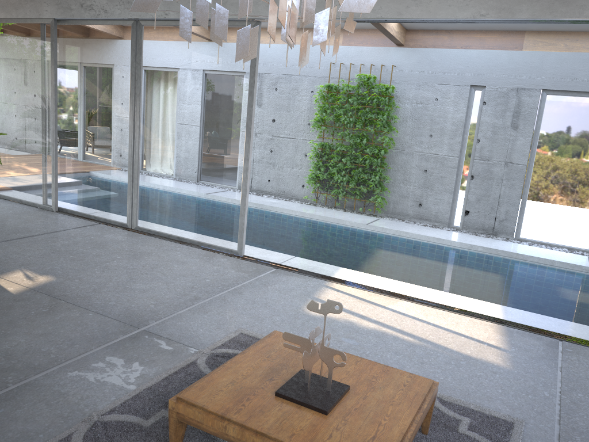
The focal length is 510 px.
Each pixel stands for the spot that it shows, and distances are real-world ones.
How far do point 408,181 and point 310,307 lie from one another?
23.2ft

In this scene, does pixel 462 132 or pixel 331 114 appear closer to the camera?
pixel 462 132

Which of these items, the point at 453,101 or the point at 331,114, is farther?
the point at 331,114

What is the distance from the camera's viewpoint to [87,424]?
281 cm

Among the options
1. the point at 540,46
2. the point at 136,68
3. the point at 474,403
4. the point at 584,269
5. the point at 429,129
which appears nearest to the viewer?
the point at 474,403

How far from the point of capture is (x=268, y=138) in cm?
1058

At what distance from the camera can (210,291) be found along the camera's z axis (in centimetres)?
499

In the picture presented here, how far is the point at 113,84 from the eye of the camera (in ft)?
22.4

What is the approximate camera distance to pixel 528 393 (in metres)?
3.60

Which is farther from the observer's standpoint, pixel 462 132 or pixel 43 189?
pixel 462 132

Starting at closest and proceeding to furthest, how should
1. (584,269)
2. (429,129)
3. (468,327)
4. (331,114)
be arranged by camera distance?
(468,327), (584,269), (429,129), (331,114)

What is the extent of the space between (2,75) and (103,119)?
214 cm

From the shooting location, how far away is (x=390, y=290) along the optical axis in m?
5.51

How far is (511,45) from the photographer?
27.3 ft

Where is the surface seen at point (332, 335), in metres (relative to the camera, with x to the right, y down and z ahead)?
(0.31, 0.95, 4.24)

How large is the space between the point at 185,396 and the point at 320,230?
19.4 feet

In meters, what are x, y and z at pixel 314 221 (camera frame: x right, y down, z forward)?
(0.35, 0.02, 8.95)

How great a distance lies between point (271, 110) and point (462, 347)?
23.9ft

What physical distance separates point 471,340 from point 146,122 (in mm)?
4741

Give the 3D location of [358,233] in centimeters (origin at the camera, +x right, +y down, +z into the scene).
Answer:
(104, 21, 833)

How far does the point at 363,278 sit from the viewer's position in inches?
230

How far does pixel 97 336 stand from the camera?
385 centimetres

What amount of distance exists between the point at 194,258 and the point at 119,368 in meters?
2.61
